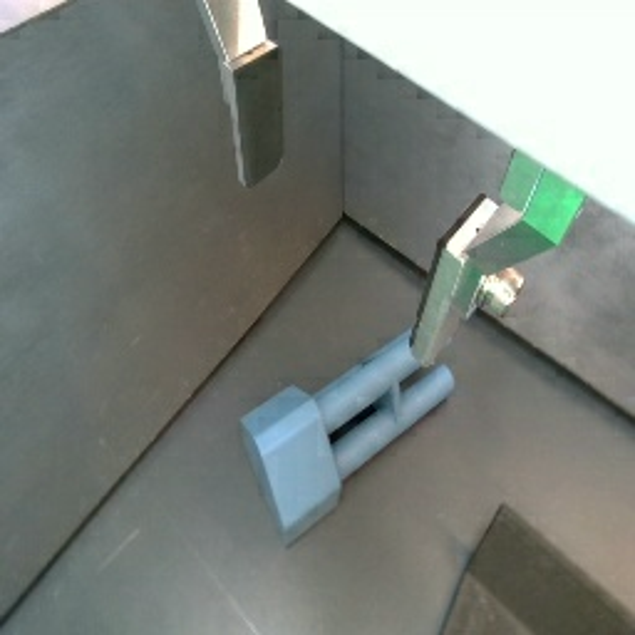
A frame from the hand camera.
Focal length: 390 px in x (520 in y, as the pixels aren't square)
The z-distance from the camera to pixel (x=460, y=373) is 31.2 centimeters.
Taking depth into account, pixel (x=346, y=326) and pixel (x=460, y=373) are 9.7 centimeters apart.
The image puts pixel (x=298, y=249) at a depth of 35.2 centimeters.
